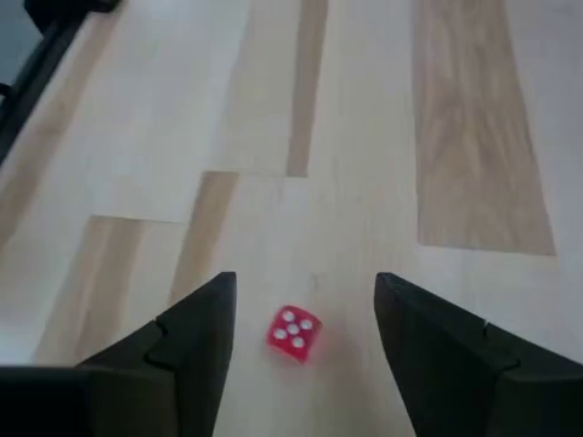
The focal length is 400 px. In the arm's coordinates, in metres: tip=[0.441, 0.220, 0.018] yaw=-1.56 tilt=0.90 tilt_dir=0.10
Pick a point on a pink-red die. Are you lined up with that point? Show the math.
Pink-red die: at (294, 329)
Where the gripper would land, going straight down: (310, 318)
Gap right in the picture ≈ -0.005 m
Gap up in the picture ≈ -0.004 m
Picture right, in the arm's axes = (cos(yaw), sin(yaw)) = (cos(-1.56), sin(-1.56)) = (0.011, -1.000)
Picture up, in the arm's axes = (-sin(yaw), cos(yaw)) = (1.000, 0.011)
Move = gap right * picture right + gap up * picture up = -0.005 * (0.011, -1.000) + (-0.004) * (1.000, 0.011) = (-0.004, 0.005) m
New position = tip + move = (0.441, 0.220) + (-0.004, 0.005) = (0.437, 0.225) m
Distance to move = sqrt((-0.004)^2 + 0.005^2) = 0.006 m
Lined up (within 0.02 m)? 0.006 < 0.02, so yes
